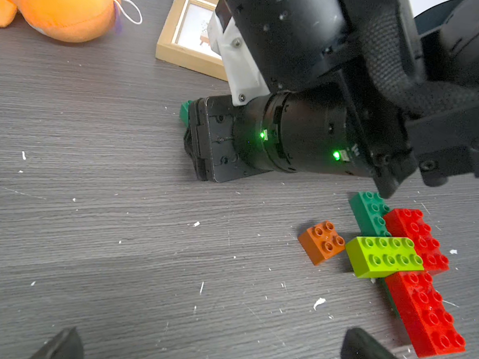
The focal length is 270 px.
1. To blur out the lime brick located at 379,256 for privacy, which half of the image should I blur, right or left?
right
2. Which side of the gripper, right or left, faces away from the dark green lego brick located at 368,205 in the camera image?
left
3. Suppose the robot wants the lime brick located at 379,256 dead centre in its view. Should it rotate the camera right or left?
right
